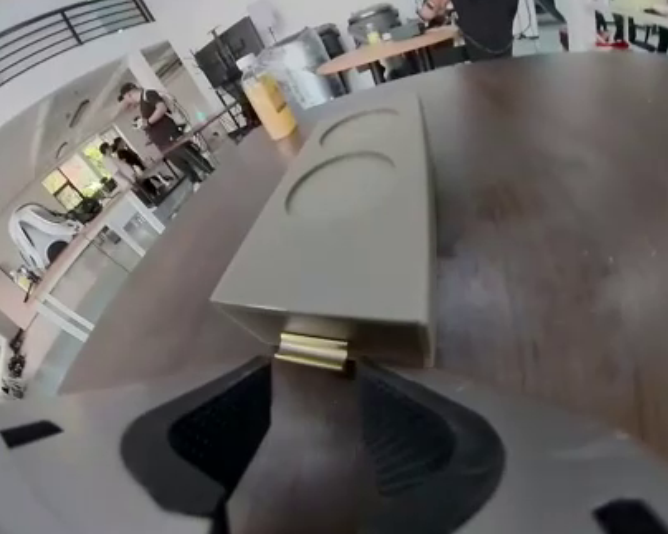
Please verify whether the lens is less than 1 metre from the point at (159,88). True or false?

false

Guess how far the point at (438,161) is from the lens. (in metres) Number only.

0.246

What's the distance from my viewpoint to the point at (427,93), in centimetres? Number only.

37.4

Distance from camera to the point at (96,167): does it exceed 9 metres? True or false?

false

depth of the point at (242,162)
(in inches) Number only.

19.1

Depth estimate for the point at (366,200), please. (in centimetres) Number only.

12.8

